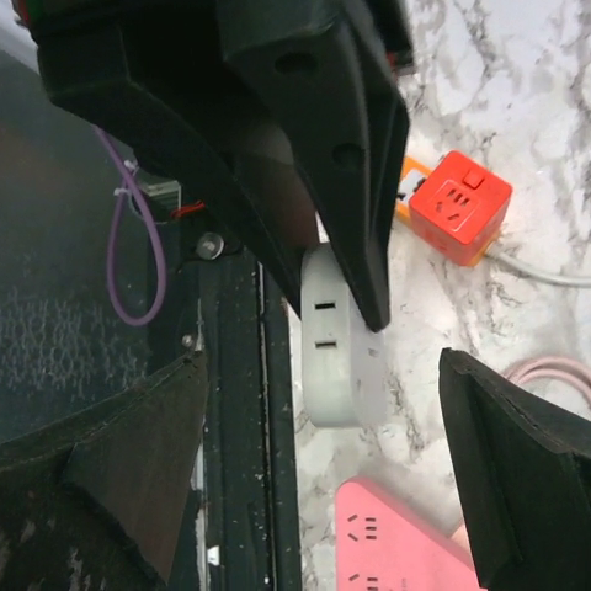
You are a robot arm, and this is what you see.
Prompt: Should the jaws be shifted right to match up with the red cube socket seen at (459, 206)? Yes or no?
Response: yes

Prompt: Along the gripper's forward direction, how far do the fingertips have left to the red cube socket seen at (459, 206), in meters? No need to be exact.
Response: About 0.21 meters along the axis.

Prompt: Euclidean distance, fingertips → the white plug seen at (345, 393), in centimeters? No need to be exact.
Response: That's about 1 centimeter.

